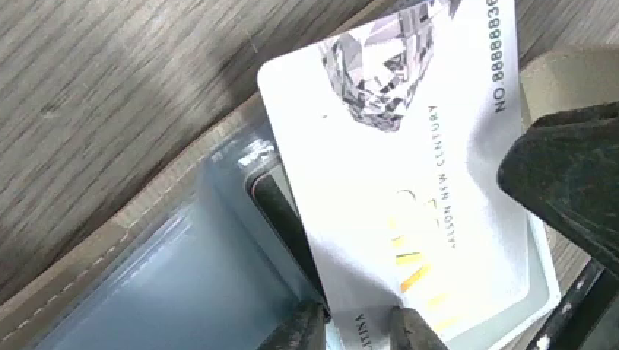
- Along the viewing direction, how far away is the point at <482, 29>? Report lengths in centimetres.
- 13.9 centimetres.
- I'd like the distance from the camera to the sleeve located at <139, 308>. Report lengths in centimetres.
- 12.4 centimetres.
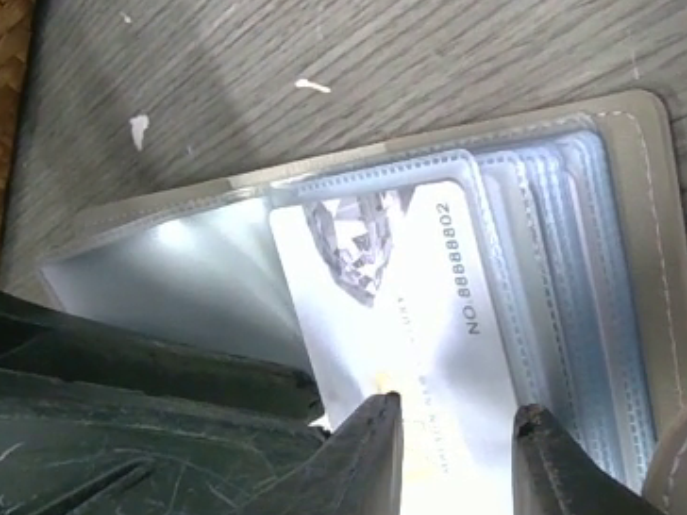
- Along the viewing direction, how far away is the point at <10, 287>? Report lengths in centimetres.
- 30.5 centimetres.
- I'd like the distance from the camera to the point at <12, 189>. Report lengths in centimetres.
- 28.2 centimetres.
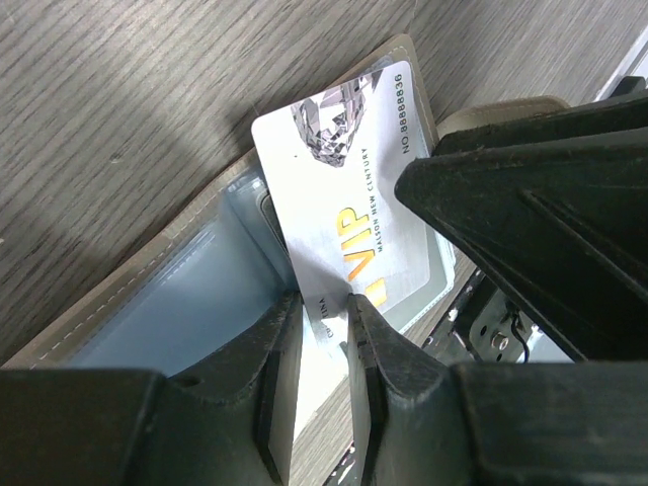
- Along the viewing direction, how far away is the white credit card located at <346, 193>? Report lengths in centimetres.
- 13.9 centimetres.
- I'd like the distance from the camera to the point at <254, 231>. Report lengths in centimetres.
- 13.0 centimetres.
